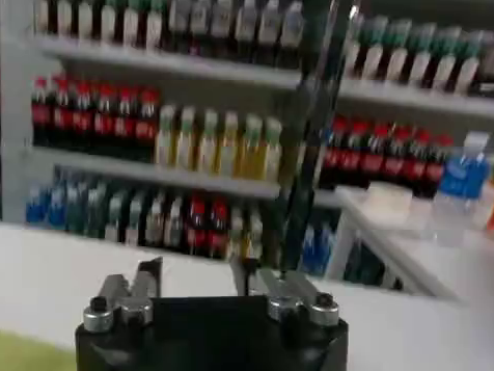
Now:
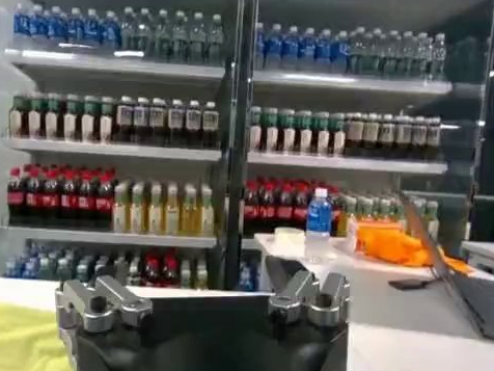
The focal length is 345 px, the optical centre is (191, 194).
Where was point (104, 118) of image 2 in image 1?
[152, 17]
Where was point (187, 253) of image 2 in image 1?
[239, 199]
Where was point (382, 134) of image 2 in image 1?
out of view
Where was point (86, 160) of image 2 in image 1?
[128, 74]
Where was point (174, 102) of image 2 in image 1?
[247, 0]
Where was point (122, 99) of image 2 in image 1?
out of view
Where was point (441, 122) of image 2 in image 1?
out of view
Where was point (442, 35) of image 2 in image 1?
out of view
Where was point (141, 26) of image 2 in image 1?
out of view
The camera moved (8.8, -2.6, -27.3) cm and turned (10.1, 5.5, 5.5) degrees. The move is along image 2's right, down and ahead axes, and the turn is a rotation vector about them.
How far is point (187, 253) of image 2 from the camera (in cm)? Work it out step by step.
In image 1: (239, 199)
Lens distortion: small
Corrected for the turn = (239, 199) rotated by (-10.1, -5.5, -5.5) degrees = (209, 257)
Disparity in x = 209 - 187 = 22 px
Pixels from centre = 209 - 191 = 18 px
Depth = (focal length × move right - pixels from centre × move ahead) / disparity = (345 × 8.8 - 18 × (-27.3)) / 22 = (3036 - (-491.4)) / 22 = 3527.4 / 22 = 160.3 cm
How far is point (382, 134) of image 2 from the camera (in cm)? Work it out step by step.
In image 1: out of view, so can't triangulate
Estimated depth ≈ 144.2 cm
